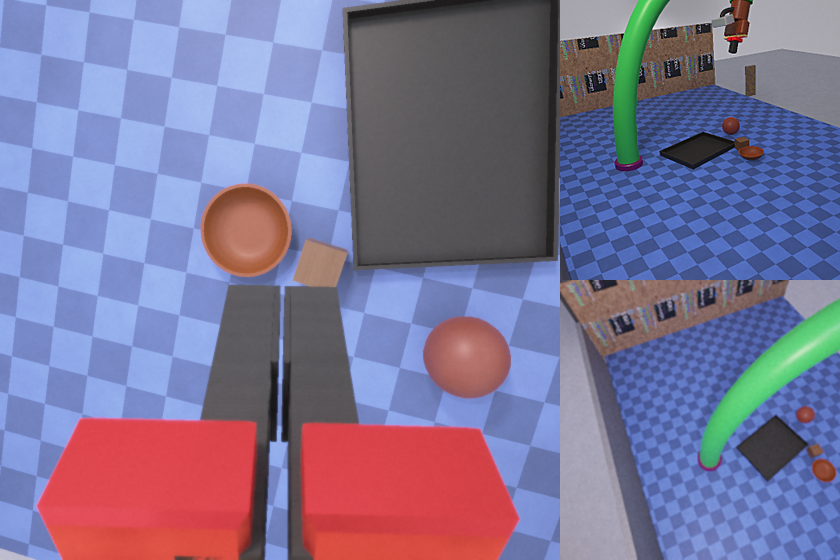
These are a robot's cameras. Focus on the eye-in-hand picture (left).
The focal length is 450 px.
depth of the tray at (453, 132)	371 millimetres
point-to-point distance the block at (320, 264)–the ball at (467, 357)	134 millimetres
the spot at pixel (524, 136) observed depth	364 millimetres
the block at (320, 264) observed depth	370 millimetres
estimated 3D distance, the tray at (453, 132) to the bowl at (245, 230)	196 millimetres
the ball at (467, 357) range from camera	336 millimetres
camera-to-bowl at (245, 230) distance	408 millimetres
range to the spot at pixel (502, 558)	423 millimetres
